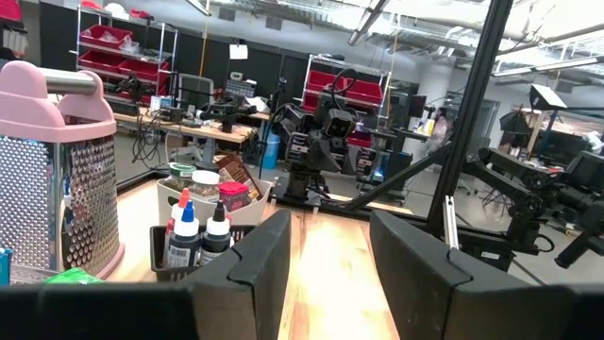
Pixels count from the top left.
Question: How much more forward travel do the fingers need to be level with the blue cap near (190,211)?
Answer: 9.1 inches along the approach axis.

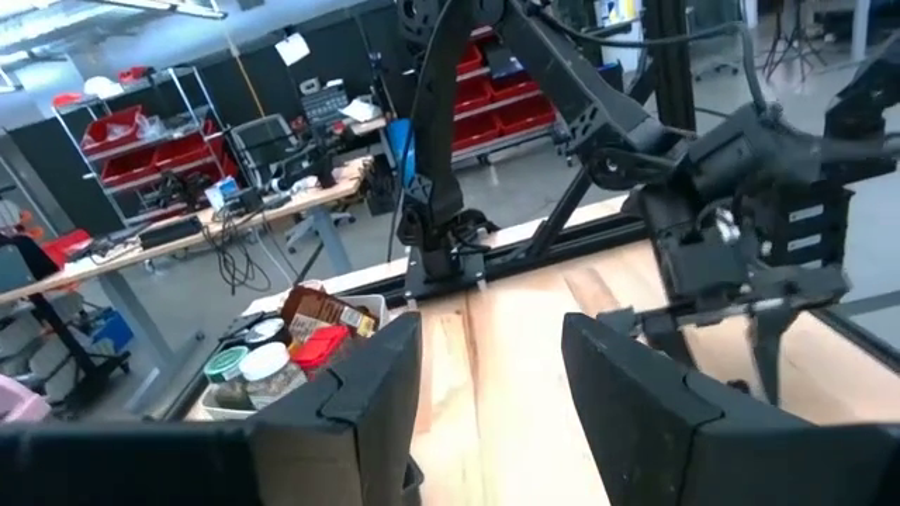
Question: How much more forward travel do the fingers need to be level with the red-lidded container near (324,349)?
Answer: 12.5 inches along the approach axis.

